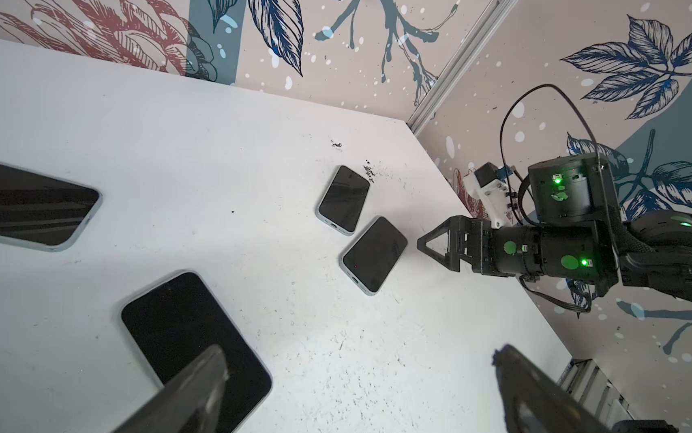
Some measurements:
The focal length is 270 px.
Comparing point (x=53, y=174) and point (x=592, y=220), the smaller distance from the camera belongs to point (x=592, y=220).
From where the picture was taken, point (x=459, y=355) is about 43 cm away.
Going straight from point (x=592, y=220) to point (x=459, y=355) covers 27 cm.
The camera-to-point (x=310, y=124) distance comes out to 60 cm.
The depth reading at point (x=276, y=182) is 46 cm.
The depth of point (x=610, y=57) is 50 cm.
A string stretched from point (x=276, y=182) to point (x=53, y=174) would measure 25 cm.
